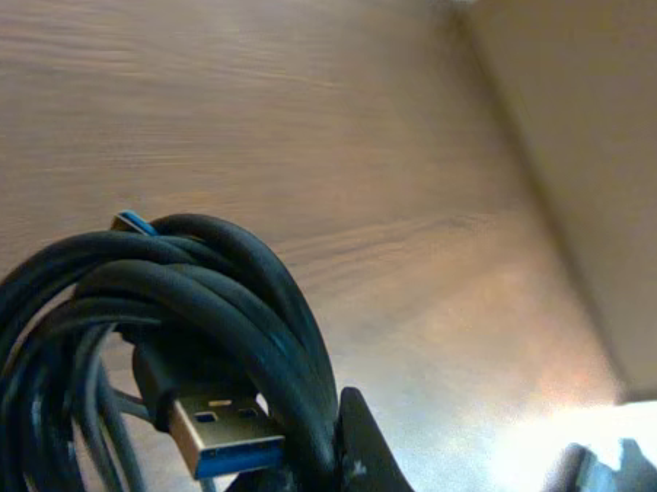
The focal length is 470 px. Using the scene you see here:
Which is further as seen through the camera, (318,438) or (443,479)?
(443,479)

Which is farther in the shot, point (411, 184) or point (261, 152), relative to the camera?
point (411, 184)

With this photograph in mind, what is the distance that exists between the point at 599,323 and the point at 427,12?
633mm

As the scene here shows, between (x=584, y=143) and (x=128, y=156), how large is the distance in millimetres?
828

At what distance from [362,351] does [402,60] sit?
417 millimetres

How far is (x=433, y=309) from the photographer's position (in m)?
0.463

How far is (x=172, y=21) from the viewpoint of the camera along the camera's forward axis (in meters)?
0.340

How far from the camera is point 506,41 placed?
2.957 ft

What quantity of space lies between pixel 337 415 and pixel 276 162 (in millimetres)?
306

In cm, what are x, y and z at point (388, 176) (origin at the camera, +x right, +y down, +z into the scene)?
(6.1, -7.1, 48.5)

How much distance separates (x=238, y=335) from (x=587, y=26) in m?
0.954

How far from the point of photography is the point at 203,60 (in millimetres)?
348

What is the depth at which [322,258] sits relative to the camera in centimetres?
36.9

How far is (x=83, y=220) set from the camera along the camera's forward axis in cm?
24.5

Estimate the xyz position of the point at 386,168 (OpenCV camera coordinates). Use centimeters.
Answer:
(6.0, -8.0, 48.9)

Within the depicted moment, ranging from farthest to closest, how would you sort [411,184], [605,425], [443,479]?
[605,425] > [411,184] > [443,479]

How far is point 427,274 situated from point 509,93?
601mm

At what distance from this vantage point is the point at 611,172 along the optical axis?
835 mm

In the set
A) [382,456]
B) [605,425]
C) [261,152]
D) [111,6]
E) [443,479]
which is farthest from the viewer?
[605,425]

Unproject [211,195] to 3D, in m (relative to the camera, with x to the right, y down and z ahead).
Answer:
(-0.076, -0.033, 0.312)

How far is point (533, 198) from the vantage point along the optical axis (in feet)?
2.726

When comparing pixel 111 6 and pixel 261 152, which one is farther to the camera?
pixel 261 152

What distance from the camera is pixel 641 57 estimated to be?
77.5 cm
